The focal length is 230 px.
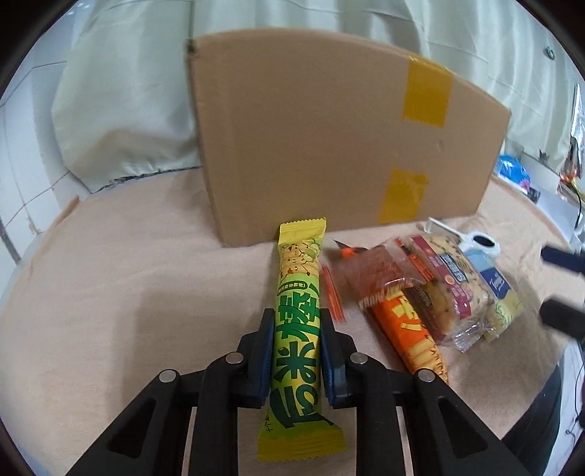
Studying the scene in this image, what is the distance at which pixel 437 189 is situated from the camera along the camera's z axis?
0.623 feet

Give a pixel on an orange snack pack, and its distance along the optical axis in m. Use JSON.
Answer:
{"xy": [413, 340], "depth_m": 0.105}

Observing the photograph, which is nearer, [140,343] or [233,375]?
[233,375]

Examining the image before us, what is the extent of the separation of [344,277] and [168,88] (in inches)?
14.03

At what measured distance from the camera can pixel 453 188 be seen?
193 millimetres

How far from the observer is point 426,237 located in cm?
14.5

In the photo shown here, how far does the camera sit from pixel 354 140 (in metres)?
0.139

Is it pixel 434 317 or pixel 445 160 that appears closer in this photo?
pixel 434 317

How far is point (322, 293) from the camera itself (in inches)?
5.77

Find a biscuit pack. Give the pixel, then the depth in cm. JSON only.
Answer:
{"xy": [450, 285], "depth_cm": 11.1}

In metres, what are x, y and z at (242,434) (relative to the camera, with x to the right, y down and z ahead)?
(-0.027, 0.088, 0.084)

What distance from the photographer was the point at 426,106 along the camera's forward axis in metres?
0.124

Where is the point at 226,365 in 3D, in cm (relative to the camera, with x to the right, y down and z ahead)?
(-2.6, 4.1, 7.5)

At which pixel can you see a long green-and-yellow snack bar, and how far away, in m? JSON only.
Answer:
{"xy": [297, 312], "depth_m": 0.108}

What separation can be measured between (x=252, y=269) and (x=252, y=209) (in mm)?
45

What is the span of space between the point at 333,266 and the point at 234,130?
0.385ft

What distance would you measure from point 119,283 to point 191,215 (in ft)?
0.344

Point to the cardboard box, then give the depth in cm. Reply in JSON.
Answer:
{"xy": [329, 146], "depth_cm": 13.9}

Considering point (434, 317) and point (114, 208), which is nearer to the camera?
point (434, 317)

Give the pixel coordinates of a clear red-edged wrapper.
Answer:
[373,275]

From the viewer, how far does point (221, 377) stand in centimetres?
6.8

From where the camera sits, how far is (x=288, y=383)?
0.082m
